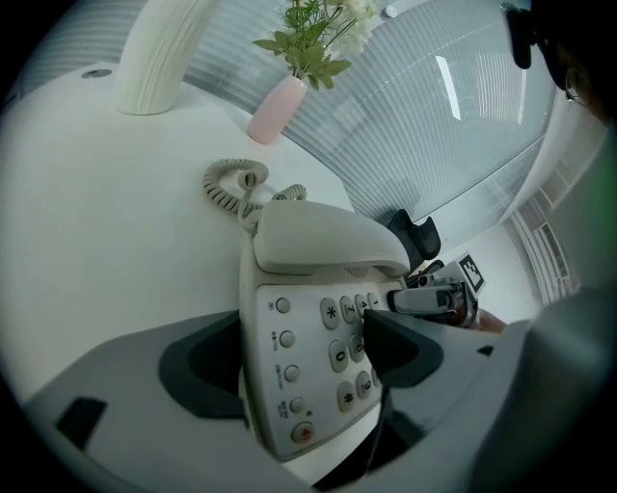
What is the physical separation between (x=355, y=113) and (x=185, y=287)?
50.5 centimetres

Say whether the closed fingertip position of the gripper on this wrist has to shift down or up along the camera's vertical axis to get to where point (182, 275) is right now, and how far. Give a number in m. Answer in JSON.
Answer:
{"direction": "up", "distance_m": 0.031}

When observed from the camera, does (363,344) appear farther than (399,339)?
Yes

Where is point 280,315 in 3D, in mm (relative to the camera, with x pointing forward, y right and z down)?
(87, -19, 45)

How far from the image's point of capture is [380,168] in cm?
49.6

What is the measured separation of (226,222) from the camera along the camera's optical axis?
125 millimetres

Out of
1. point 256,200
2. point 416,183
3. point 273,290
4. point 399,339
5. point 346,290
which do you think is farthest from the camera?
point 416,183

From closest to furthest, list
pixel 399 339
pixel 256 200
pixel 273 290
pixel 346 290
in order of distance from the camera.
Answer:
1. pixel 399 339
2. pixel 273 290
3. pixel 346 290
4. pixel 256 200

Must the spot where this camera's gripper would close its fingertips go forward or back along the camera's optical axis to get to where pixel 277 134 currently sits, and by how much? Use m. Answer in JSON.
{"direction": "forward", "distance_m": 0.110}

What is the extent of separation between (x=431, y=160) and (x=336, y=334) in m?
0.75

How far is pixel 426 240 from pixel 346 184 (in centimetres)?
61.1

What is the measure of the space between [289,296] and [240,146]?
221 mm

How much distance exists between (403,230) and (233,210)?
0.86m

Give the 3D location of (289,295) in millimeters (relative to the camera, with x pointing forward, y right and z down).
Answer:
(96, -14, 34)

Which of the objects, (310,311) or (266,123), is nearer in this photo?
(310,311)

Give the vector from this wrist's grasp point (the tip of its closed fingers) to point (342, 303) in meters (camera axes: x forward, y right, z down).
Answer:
(0.001, 0.019, -0.006)

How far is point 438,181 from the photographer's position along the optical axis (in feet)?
1.86

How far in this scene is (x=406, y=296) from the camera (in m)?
0.13

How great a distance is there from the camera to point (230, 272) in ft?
0.36

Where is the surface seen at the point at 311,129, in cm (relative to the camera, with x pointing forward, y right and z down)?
(34.1, 0.7, -32.3)

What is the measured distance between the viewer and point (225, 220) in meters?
0.12

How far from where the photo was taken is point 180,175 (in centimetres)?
10.7

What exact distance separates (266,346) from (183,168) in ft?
0.58

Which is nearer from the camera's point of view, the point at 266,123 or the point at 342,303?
the point at 342,303

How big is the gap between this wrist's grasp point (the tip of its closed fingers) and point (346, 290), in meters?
0.03

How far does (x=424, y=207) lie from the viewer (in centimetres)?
76.5

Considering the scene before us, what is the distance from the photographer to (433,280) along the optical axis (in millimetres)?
180
